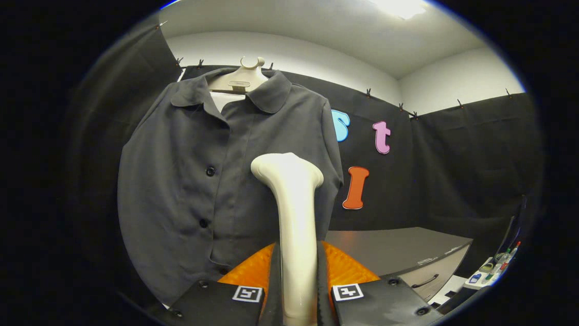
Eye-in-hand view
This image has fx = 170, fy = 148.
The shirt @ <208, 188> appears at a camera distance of 257 millimeters.
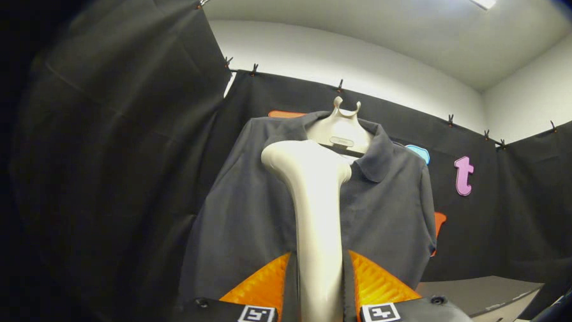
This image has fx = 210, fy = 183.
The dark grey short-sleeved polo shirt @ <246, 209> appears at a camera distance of 363 millimeters.
